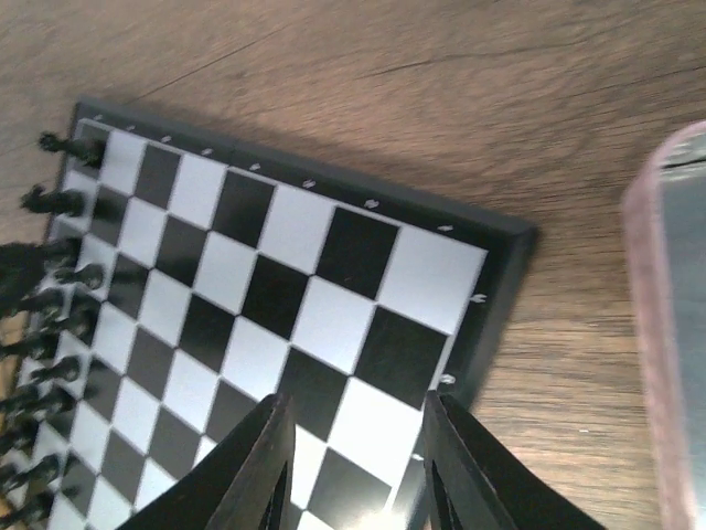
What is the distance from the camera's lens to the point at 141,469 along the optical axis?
9.02 inches

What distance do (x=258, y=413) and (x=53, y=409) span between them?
249 millimetres

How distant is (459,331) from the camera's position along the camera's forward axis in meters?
0.155

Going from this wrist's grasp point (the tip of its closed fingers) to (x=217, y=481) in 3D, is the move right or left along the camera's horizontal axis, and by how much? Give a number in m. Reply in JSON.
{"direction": "left", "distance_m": 0.020}

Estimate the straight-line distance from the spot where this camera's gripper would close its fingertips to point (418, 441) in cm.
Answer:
7.6

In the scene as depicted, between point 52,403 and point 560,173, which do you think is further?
point 52,403

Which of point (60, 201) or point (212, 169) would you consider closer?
point (212, 169)

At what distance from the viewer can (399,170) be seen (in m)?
0.185

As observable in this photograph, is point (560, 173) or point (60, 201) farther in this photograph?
point (60, 201)

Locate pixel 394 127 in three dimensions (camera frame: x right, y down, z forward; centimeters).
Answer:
(1.9, -6.0, 18.7)

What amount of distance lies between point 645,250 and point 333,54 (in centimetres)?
15.4

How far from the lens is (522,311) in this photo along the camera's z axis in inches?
6.33

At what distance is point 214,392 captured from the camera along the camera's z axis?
0.678 feet

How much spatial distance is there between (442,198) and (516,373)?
7.2cm

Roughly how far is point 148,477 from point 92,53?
0.895 ft

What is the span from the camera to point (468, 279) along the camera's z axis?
0.507ft

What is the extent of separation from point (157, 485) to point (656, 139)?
270 mm

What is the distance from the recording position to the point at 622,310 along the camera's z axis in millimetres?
146

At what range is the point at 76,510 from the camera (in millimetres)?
255

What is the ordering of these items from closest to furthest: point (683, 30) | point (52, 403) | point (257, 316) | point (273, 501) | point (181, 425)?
point (273, 501)
point (683, 30)
point (257, 316)
point (181, 425)
point (52, 403)

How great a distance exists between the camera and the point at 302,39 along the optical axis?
21.0cm

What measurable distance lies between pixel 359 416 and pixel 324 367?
24 millimetres

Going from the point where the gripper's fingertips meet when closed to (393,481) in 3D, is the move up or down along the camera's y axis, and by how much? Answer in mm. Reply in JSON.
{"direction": "down", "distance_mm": 49}

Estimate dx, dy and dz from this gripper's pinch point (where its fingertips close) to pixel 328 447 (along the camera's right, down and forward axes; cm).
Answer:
(-1.1, 4.1, 8.2)

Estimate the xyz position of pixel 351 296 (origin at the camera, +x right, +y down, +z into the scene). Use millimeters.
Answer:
(0, 13, 175)

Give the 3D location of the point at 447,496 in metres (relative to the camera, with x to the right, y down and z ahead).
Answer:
(0.019, 0.046, 0.085)

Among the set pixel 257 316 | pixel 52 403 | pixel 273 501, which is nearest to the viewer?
pixel 273 501
